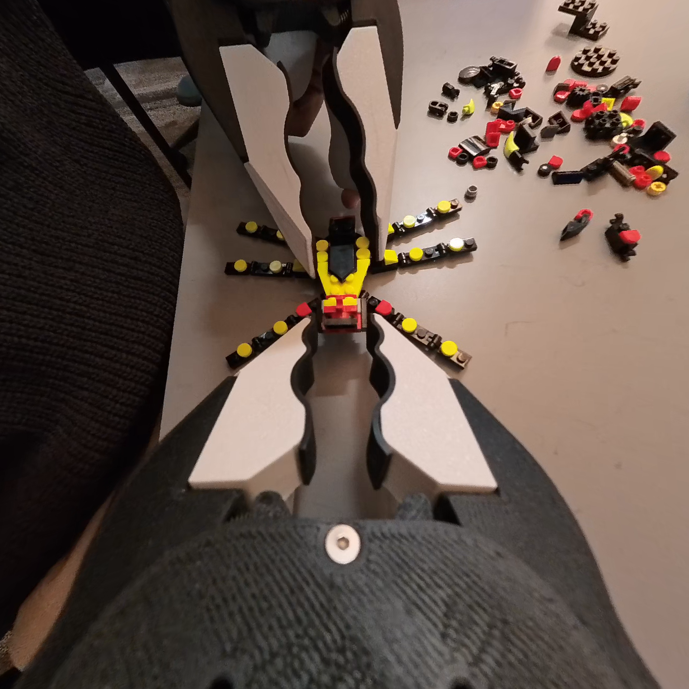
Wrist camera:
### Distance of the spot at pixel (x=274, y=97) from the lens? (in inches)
5.1

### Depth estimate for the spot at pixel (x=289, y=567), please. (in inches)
1.8

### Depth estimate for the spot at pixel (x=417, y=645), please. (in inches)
1.6

